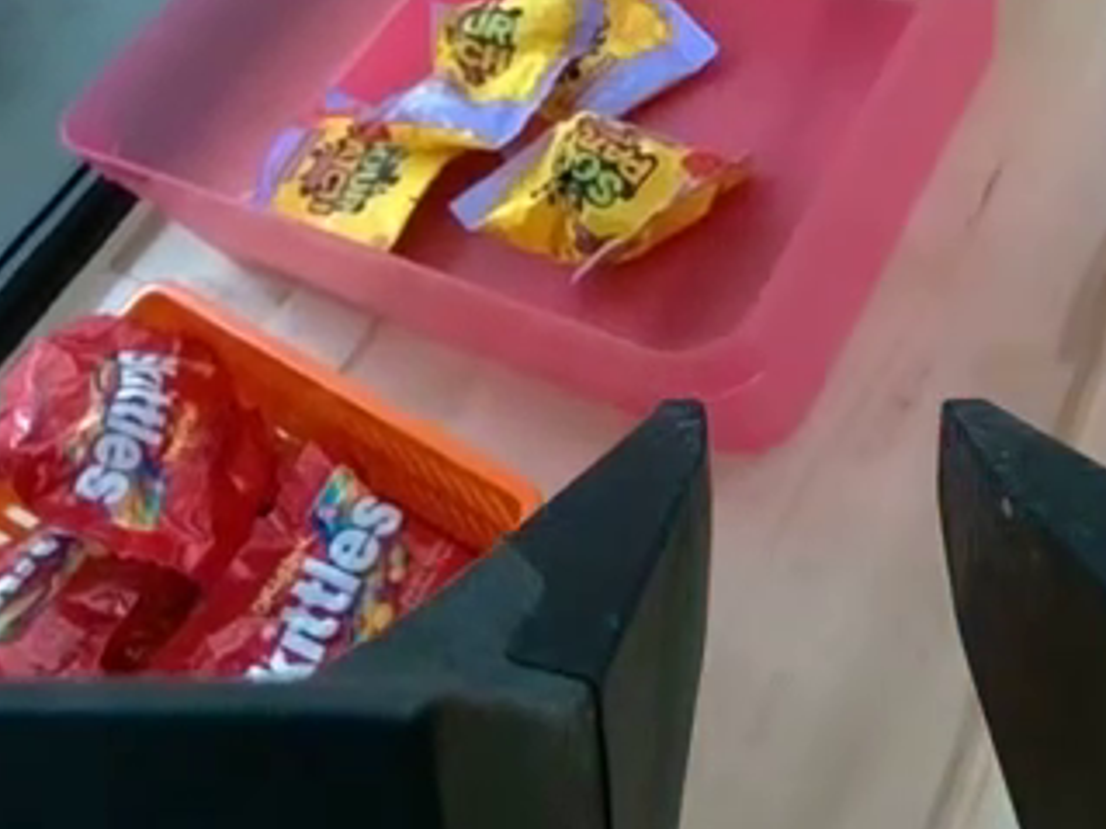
Would the red candy packet at 133,459 go between two walls 4 centimeters apart?
Answer:
no
The yellow plastic candy packet at 601,189 and the red candy packet at 133,459: which of them is farther from the lens?
Answer:
The yellow plastic candy packet is the more distant one.
